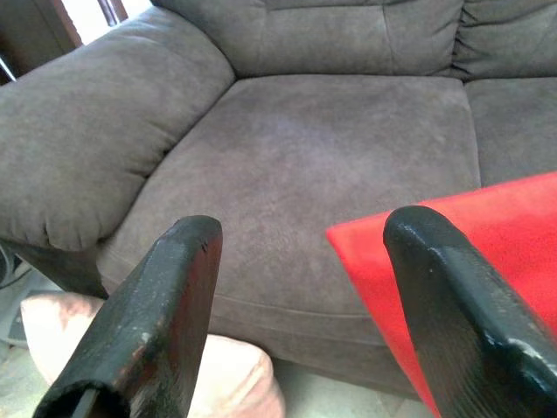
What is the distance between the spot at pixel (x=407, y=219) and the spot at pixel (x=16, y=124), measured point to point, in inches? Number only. 21.2
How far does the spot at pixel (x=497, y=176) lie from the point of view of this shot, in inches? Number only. 17.9
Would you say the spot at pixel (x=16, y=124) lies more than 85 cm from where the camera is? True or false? false
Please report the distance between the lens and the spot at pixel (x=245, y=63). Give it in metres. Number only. 0.753
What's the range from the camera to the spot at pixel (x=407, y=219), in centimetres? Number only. 9.3
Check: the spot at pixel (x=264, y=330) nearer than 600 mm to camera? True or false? true
